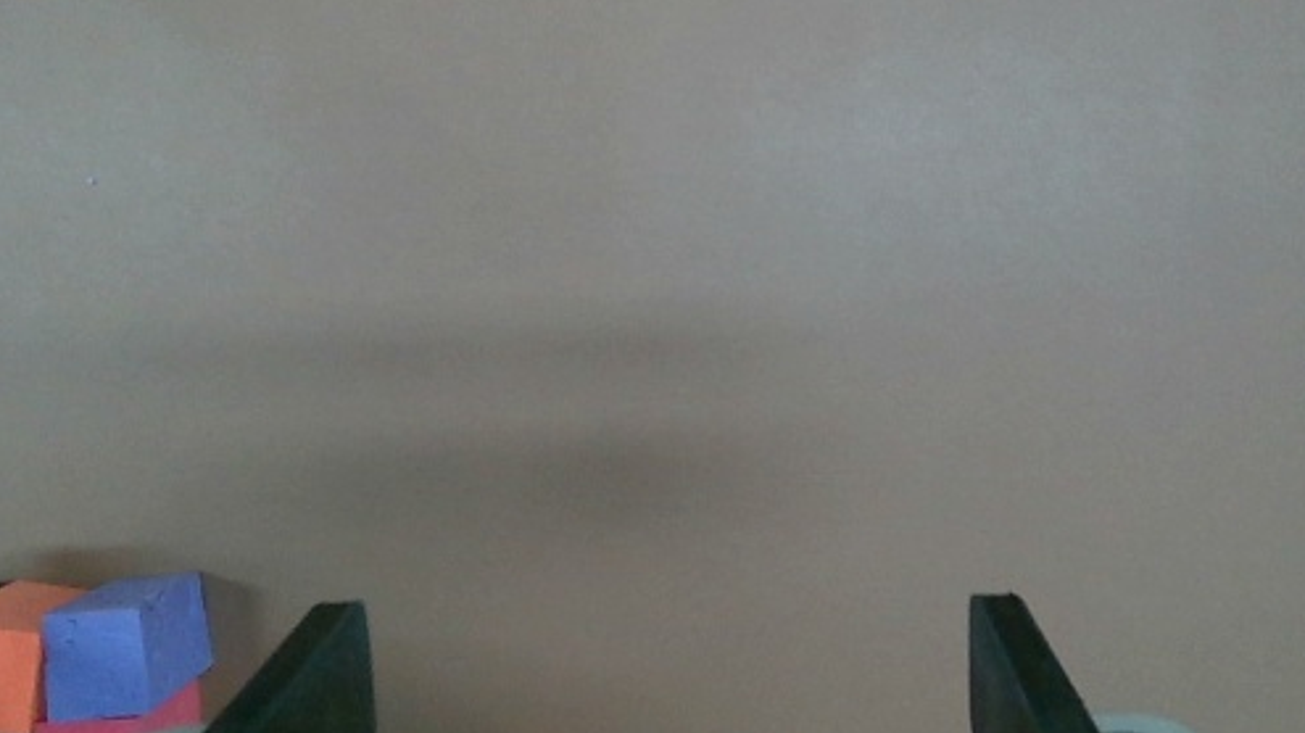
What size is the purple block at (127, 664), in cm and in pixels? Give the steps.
Physical size ≈ 7.9 cm
Opposite edges: (119, 580), (133, 716)
Apparent size = √((133 − 119)² + (716 − 580)²) = 137 px
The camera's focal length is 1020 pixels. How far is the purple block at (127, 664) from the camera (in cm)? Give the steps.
Distance from the camera = focal length × physical size ÷ apparent size = 1020 × 7.9 ÷ 137 = 58.8 cm
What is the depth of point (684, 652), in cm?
61.4
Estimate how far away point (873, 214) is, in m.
0.605
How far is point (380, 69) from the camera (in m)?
0.618
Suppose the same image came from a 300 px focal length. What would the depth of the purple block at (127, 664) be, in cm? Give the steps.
Distance from the camera = focal length × physical size ÷ apparent size = 300 × 7.9 ÷ 137 = 17.3 cm
